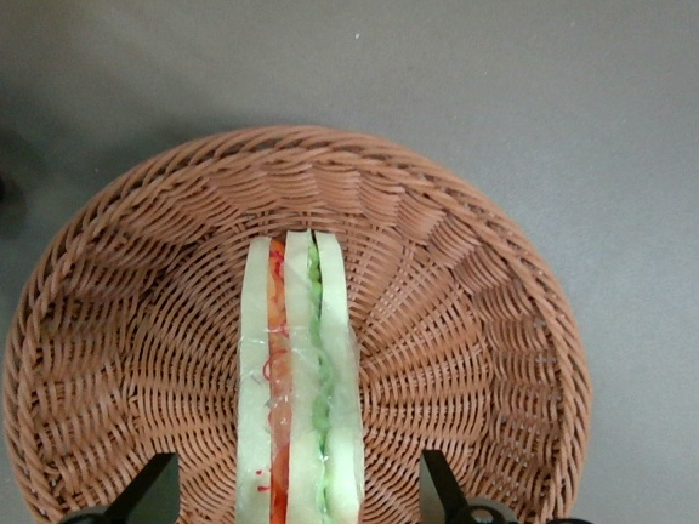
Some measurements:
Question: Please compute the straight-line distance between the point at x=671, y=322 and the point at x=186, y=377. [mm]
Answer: Roughly 289 mm

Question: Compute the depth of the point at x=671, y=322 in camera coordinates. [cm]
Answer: Roughly 27.2 cm

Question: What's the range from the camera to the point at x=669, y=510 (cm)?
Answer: Roughly 29.0 cm

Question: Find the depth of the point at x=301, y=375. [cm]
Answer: Roughly 19.3 cm

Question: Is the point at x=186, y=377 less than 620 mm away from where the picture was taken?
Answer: Yes

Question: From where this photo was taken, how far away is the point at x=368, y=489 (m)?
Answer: Roughly 0.276 m

